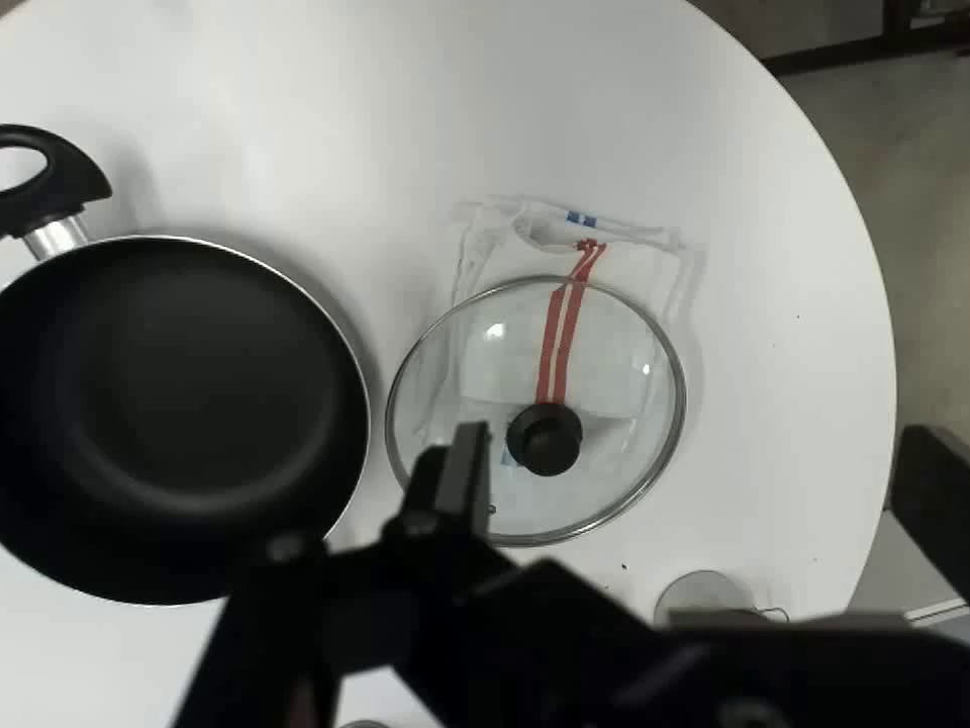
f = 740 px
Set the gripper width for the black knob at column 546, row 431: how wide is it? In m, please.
I'd estimate 0.060 meters.
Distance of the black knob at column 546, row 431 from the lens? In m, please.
Looks like 0.580 meters.
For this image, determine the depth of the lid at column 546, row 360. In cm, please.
It's 59.5 centimeters away.
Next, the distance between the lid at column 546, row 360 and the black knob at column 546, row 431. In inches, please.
I'd say 2.3 inches.
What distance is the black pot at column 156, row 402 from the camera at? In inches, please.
Close to 22.1 inches.
